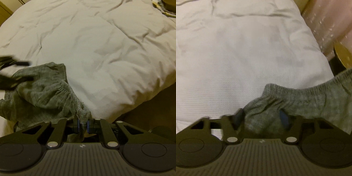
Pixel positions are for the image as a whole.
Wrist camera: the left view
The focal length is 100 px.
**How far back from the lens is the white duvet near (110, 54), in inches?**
It's 11.5 inches away.

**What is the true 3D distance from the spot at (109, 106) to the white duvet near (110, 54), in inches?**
About 6.2 inches apart.

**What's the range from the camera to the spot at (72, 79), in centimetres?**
The spot at (72, 79) sits about 30.9 centimetres away.

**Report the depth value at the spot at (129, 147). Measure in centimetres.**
Estimated at 4.9 centimetres.

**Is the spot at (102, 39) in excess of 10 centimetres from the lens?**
Yes

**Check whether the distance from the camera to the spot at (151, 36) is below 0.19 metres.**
No

